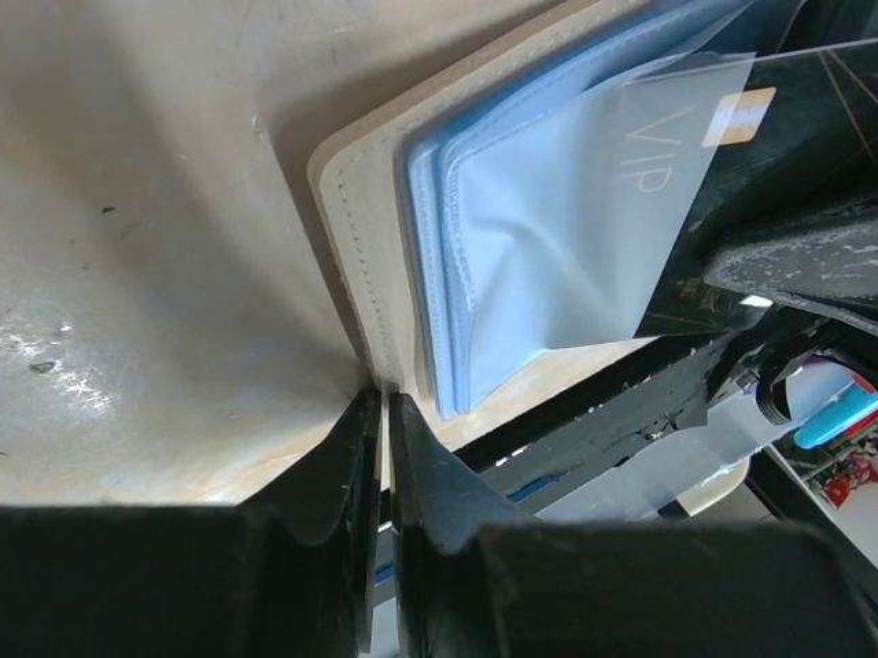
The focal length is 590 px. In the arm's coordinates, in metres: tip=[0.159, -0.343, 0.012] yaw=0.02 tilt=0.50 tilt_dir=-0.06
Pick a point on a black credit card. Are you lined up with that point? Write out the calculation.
Black credit card: pixel (833, 96)
Where the gripper would land: (376, 399)
Offset right in the image ≈ 0.072 m
Offset up in the image ≈ 0.077 m
Image right, in the arm's axes = (cos(yaw), sin(yaw)) = (cos(0.02), sin(0.02)) = (1.000, 0.020)
Image up, in the arm's axes = (-sin(yaw), cos(yaw)) = (-0.020, 1.000)
Move = offset right × image right + offset up × image up = 0.072 × (1.000, 0.020) + 0.077 × (-0.020, 1.000) = (0.070, 0.078) m
Goal = tip + move = (0.159, -0.343) + (0.070, 0.078) = (0.229, -0.265) m
Distance to move = √(0.070² + 0.078²) = 0.105 m
Lined up (within 0.02 m)? 0.105 ≥ 0.02, so no
